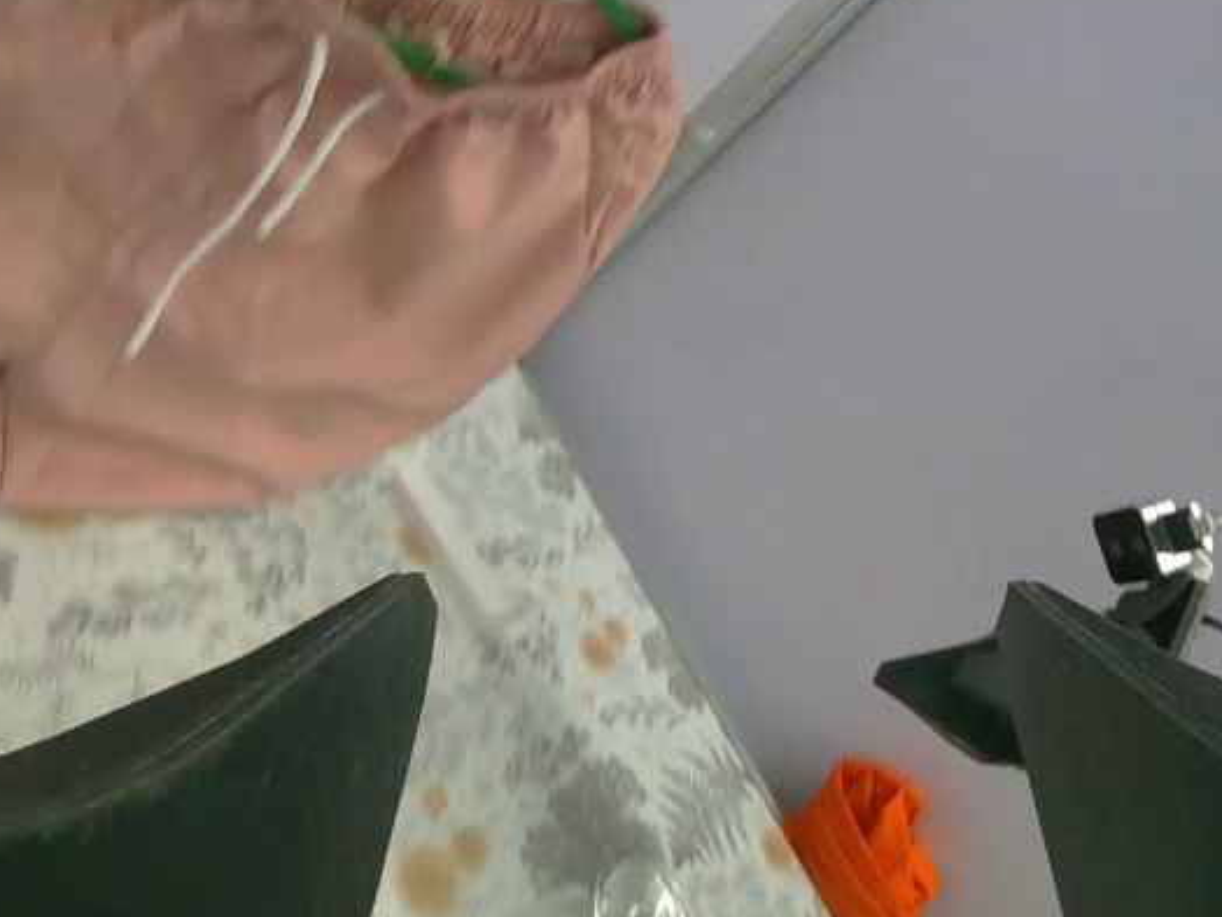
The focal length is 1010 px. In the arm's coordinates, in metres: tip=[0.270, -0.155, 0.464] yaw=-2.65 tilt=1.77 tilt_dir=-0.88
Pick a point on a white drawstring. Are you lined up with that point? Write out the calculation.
White drawstring: pixel (222, 229)
Where the gripper would land if lowered vertically: below the picture
Error right in the picture ~ -0.119 m
Error up in the picture ~ 0.341 m
Picture right, in the arm's axes = (cos(yaw), sin(yaw)) = (cos(-2.65), sin(-2.65)) = (-0.882, -0.472)
Picture up, in the arm's axes = (-sin(yaw), cos(yaw)) = (0.472, -0.882)
Move = error right * picture right + error up * picture up = -0.119 * (-0.882, -0.472) + 0.341 * (0.472, -0.882) = (0.266, -0.245) m
New position = tip + move = (0.270, -0.155) + (0.266, -0.245) = (0.536, -0.400) m
Length of the move = sqrt(0.266**2 + (-0.245)**2) = 0.362 m
Lined up (within 0.02 m)? 0.362 >= 0.02, so no
